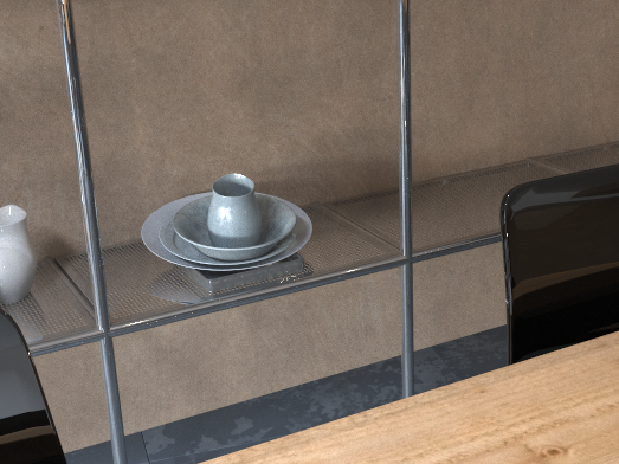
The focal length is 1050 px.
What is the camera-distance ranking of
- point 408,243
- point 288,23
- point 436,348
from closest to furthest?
point 408,243, point 288,23, point 436,348

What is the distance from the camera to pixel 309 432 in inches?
30.6

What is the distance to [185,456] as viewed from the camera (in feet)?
6.86

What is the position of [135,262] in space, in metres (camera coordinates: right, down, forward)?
(-0.32, 0.06, 1.94)

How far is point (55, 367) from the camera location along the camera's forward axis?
2.06 meters

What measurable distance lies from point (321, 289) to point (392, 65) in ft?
1.66

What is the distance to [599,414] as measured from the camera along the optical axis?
0.78m

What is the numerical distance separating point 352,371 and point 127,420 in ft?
1.72

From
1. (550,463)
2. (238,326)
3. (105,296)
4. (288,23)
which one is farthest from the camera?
(238,326)

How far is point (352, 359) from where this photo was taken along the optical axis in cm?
239

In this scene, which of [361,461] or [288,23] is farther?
[288,23]

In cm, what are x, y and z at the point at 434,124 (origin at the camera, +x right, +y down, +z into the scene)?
(28, -24, 230)

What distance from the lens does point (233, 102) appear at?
2067mm

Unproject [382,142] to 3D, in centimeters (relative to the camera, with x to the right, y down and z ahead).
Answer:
(16, -19, 225)

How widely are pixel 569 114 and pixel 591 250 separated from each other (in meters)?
1.52

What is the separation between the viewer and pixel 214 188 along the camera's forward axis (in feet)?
6.07

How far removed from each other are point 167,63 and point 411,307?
0.64m

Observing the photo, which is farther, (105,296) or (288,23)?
(288,23)

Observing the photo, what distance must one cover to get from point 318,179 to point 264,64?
0.91ft

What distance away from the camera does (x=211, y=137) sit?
6.78 feet

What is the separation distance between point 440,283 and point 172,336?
0.66 m

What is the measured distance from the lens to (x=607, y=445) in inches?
29.1

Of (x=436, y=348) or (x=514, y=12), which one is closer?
(x=514, y=12)
